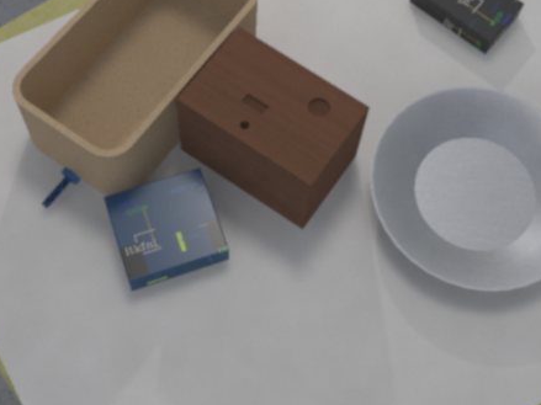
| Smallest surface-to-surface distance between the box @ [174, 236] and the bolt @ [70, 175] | 0.026 metres |
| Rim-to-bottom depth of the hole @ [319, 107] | 0.004 metres |
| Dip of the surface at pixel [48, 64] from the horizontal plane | 90° |
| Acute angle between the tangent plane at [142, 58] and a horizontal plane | 0° |
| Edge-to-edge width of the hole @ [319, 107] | 0.015 metres |
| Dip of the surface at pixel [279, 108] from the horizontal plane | 0° |
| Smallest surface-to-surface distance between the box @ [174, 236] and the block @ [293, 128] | 0.011 metres |
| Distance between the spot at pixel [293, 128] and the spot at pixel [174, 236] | 0.112 metres |
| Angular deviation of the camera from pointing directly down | 23° |
